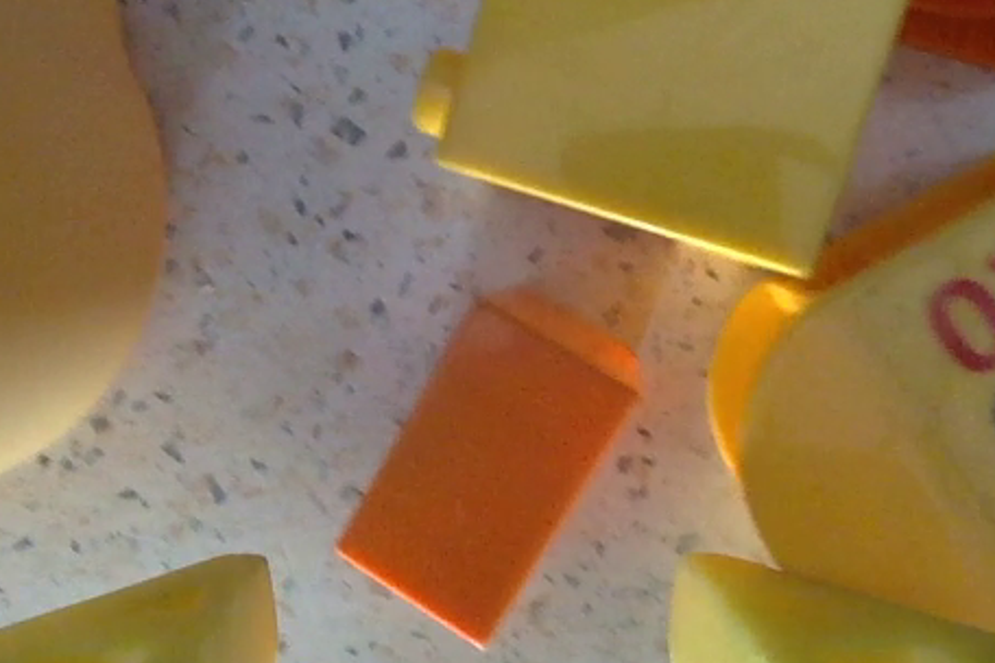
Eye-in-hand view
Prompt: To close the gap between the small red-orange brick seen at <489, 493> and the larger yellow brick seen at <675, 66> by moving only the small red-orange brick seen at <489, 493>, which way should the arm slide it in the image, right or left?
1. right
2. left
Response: 1. right

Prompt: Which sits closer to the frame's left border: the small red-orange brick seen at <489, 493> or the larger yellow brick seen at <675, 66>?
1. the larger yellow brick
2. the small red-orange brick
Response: 2. the small red-orange brick

